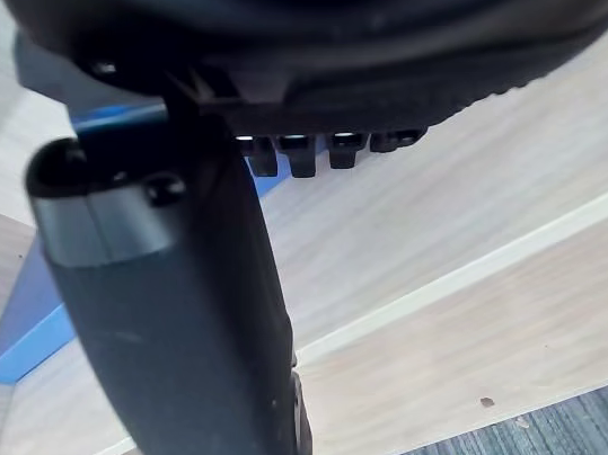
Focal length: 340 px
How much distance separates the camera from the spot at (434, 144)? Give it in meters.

0.159 m

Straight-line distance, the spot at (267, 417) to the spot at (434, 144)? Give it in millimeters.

137 mm

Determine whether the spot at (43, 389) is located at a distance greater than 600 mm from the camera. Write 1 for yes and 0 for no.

0

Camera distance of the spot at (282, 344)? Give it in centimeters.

7.6 cm

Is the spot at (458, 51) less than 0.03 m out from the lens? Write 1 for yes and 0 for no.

0

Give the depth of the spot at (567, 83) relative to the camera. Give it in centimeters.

13.4 cm

